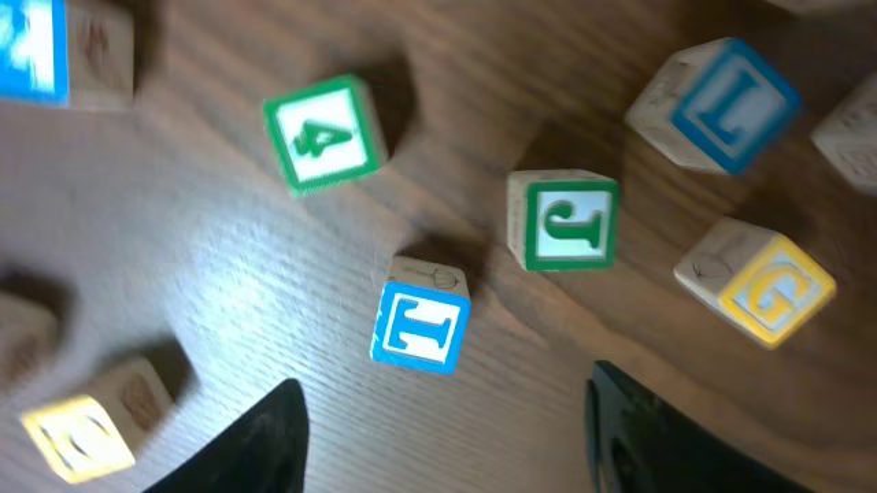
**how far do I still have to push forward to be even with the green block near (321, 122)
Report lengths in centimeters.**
6.7 centimeters.

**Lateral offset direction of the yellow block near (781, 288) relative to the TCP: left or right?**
Right.

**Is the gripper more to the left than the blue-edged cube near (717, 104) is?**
Yes.

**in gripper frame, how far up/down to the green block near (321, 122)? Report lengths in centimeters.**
4.9 centimeters up.

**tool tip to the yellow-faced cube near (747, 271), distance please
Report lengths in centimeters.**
12.5 centimeters.

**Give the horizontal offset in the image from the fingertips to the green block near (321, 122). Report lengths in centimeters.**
3.5 centimeters left.

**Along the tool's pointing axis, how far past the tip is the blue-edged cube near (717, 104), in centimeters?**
7.1 centimeters.

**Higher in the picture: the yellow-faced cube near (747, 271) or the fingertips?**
The yellow-faced cube near (747, 271).

